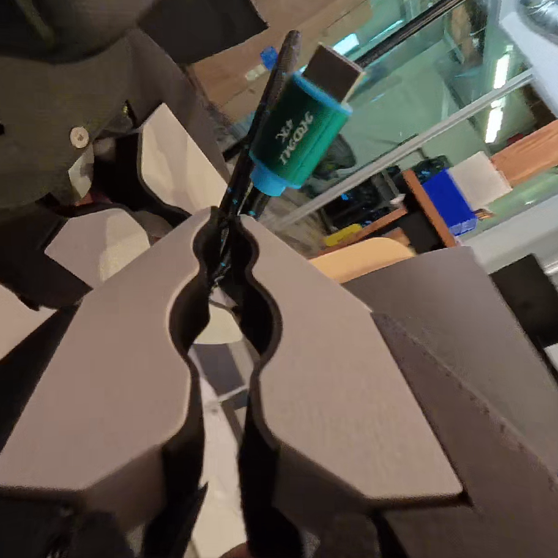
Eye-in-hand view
Input: Depth to the point at <346, 68>, please. Measure in centimeters. Round it.
Output: 13
Input: Depth to the point at <366, 372>, please. Measure in centimeters. Round it.
Output: 8
Input: Depth to the point at <261, 494>, please. Measure in centimeters. Round it.
Output: 53
Input: Depth to the point at <141, 46>, please. Measure in centimeters. Round it.
Output: 15
Input: Depth to the point at <169, 168>, please. Measure in centimeters. Round it.
Output: 16
